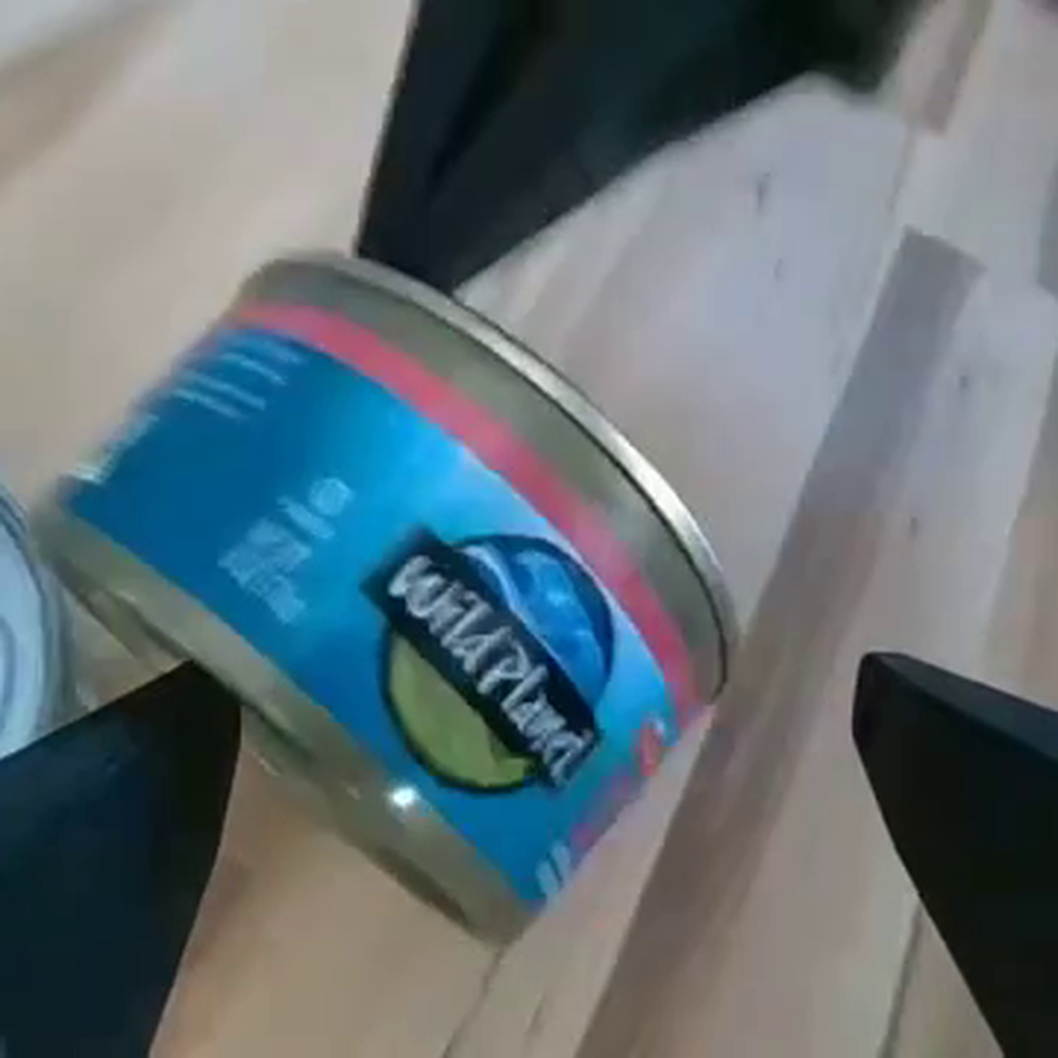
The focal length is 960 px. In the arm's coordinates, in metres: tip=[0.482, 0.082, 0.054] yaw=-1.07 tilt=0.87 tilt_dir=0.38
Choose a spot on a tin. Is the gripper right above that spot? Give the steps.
Tin: pixel (365, 515)
Where the gripper would land: (565, 691)
Gap right in the picture ~ -0.025 m
Gap up in the picture ~ 0.008 m
Picture right, in the arm's axes = (cos(yaw), sin(yaw)) = (cos(-1.07), sin(-1.07)) = (0.480, -0.877)
Picture up, in the arm's axes = (-sin(yaw), cos(yaw)) = (0.877, 0.480)
Move = gap right * picture right + gap up * picture up = -0.025 * (0.480, -0.877) + 0.008 * (0.877, 0.480) = (-0.005, 0.026) m
Goal = tip + move = (0.482, 0.082) + (-0.005, 0.026) = (0.477, 0.108) m
Distance to move = sqrt((-0.005)**2 + 0.026**2) = 0.026 m
Lined up (within 0.02 m)? 0.026 >= 0.02, so no
